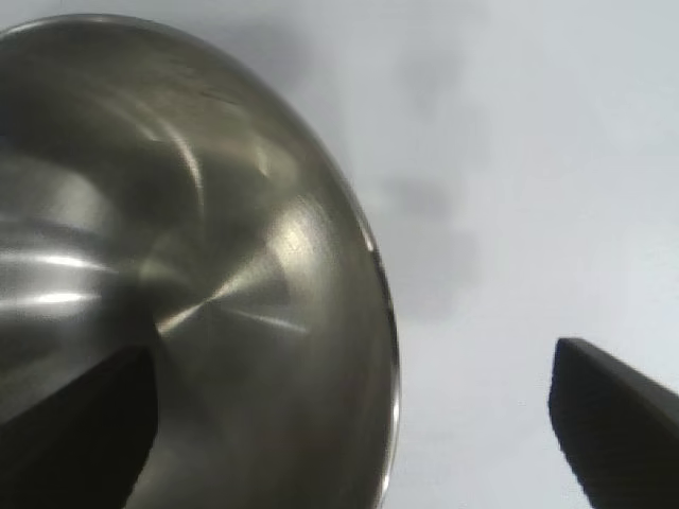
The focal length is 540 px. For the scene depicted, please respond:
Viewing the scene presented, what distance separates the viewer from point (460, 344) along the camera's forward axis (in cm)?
19.7

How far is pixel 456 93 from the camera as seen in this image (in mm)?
195

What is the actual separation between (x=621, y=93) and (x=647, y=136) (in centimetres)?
1.7

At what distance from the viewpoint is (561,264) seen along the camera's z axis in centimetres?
18.9

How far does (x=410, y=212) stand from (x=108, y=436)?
129 millimetres

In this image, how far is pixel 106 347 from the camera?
0.206 metres

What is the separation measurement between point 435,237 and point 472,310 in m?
0.029

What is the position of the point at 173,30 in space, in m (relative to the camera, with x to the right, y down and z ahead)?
(-0.067, -0.084, 0.217)

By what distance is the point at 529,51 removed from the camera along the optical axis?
0.189 m

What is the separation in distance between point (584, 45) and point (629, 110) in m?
0.027

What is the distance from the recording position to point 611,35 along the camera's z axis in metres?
0.183

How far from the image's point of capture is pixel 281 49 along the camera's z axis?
0.209 meters

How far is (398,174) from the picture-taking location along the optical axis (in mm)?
200

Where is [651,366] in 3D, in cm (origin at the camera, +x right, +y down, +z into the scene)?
(10.3, 4.1, 18.4)

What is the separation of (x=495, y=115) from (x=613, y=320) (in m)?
0.081

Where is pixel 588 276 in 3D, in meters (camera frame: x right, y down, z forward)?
(0.084, 0.011, 0.187)

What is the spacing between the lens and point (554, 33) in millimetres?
187

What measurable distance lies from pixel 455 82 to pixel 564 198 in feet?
0.183
